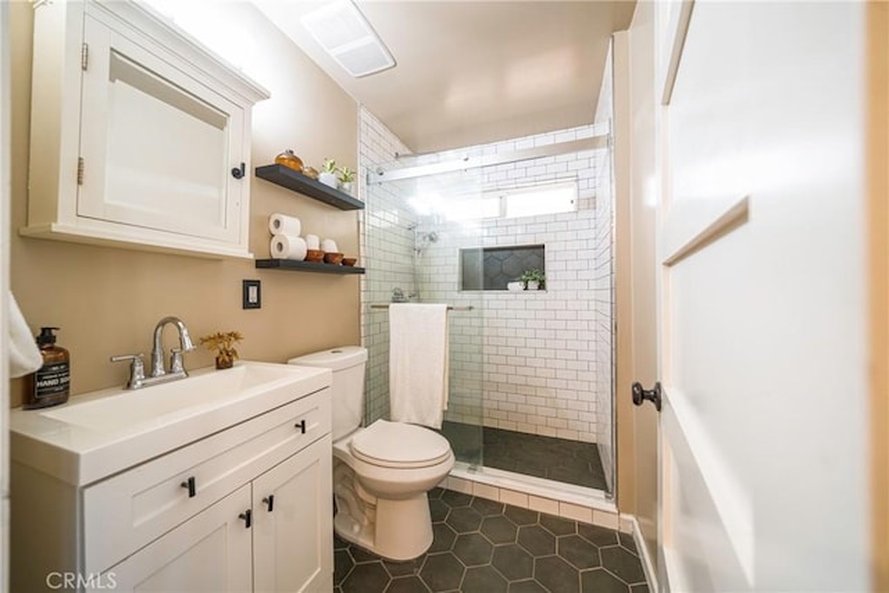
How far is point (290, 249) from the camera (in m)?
1.546
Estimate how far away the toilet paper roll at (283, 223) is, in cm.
156.2
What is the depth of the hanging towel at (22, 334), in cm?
70.9
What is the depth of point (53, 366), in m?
0.881
